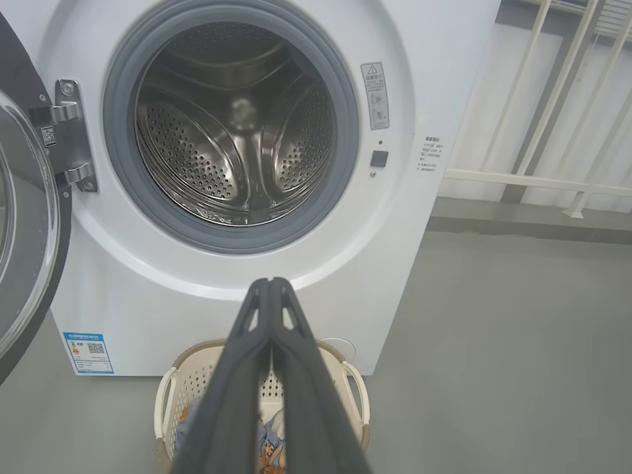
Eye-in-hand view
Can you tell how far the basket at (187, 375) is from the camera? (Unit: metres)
The depth is 0.504 metres.

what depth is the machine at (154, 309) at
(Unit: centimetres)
The camera is 49.6 centimetres from the machine at (154, 309).

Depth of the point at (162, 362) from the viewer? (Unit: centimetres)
Close to 55.6 centimetres.

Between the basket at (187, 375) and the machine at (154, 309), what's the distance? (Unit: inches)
Just about 4.6 inches.

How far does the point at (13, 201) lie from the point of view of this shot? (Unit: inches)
Depth: 10.7 inches.

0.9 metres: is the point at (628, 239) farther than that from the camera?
Yep

